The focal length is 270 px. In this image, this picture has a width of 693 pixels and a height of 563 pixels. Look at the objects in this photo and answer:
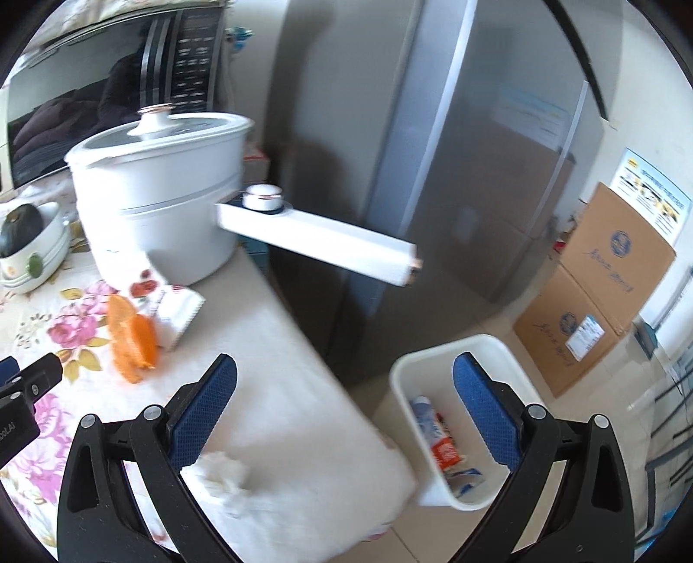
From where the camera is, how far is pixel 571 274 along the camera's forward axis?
593mm

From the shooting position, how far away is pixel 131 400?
16.3 centimetres

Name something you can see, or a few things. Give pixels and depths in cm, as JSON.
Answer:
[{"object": "white bin", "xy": [416, 364], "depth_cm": 33.9}, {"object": "long handle", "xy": [321, 245], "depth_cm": 24.3}, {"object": "crumpled white tissue", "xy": [221, 472], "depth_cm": 12.9}, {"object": "grey fridge", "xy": [433, 152], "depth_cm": 21.9}]

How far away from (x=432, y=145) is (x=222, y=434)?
12.21 inches

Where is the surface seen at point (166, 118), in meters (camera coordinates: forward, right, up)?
(0.205, -0.203, 0.186)

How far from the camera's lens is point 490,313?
0.778 m

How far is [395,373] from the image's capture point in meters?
0.305

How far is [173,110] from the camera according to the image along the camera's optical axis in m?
0.291

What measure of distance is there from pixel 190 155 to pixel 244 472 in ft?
0.839

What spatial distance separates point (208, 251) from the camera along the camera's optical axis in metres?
0.271

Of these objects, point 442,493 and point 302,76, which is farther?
point 302,76

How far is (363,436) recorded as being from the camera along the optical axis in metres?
0.198

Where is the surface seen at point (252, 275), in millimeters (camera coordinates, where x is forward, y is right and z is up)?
(321, -118, 10)

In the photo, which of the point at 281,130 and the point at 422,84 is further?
the point at 281,130

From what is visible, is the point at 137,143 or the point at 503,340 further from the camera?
the point at 503,340

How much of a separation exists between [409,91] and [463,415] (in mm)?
530

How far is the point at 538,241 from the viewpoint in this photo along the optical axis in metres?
0.600

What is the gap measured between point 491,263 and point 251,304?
44.6 centimetres
